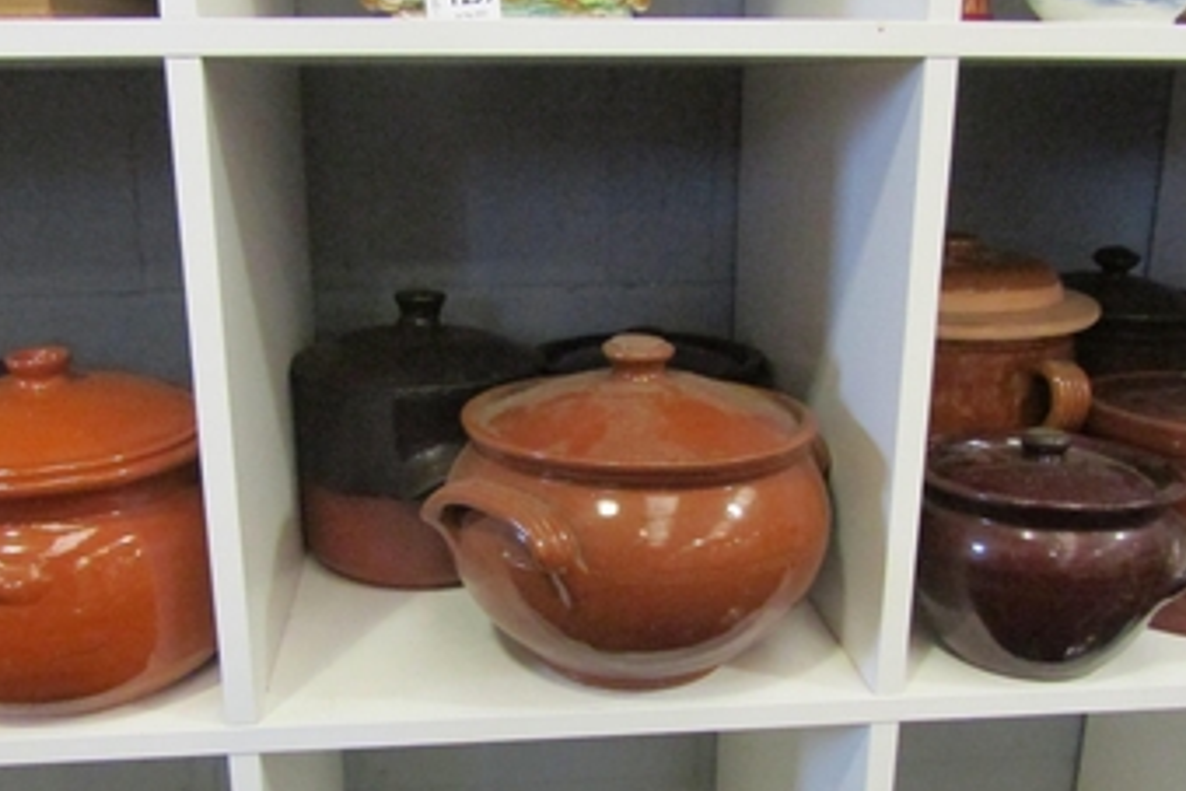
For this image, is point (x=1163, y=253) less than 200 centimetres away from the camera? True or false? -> True.
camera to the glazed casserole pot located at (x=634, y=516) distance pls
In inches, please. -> Roughly 34.1 inches.
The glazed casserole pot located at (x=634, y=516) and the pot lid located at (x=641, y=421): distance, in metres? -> Roughly 0.065 metres.
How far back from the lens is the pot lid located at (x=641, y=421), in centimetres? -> Roughly 90.0 centimetres.
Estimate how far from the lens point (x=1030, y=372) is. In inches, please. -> Roughly 40.1 inches.
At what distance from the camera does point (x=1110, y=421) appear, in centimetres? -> Roughly 101.9 centimetres.
